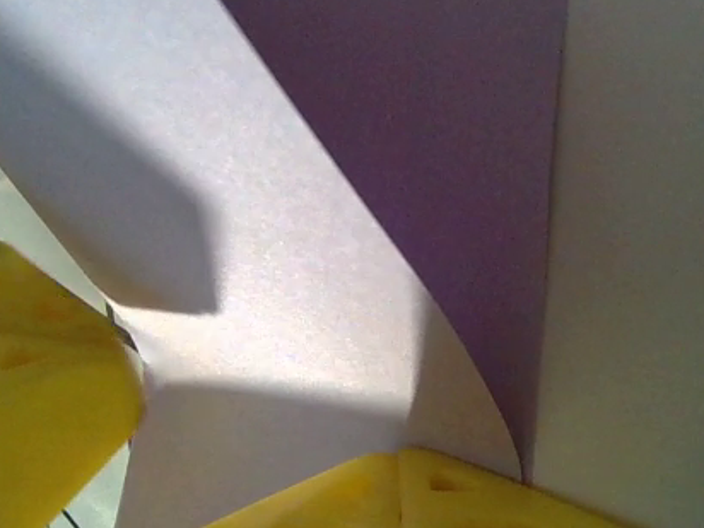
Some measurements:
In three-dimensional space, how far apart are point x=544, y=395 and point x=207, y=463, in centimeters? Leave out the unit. 8.4
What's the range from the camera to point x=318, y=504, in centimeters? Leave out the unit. 7.6
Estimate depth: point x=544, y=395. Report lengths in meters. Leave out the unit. 0.072
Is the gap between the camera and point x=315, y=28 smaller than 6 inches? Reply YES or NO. YES
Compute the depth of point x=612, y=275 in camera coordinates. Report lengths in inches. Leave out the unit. 2.5
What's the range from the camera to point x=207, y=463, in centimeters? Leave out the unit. 13.6
